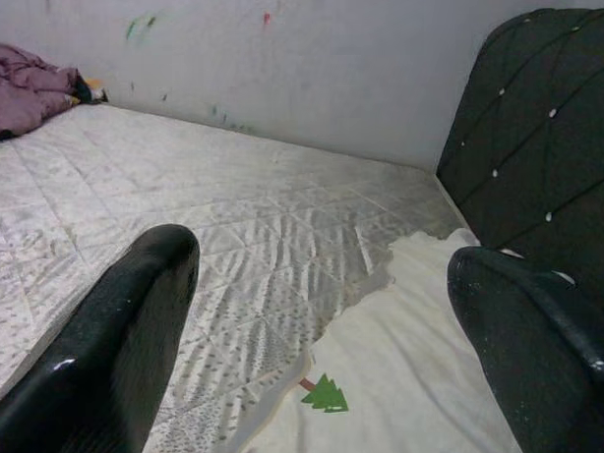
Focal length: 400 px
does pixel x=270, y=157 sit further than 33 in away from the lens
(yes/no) yes
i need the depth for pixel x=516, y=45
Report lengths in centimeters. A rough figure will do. It's about 105 cm away.
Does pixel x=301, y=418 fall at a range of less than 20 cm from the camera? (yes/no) no
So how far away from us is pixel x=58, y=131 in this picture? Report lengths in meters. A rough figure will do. I'd say 1.17 m.
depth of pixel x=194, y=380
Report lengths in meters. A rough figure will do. It's about 0.53 m away.
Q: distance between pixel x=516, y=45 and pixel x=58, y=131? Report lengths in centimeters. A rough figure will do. Looks like 131 cm.
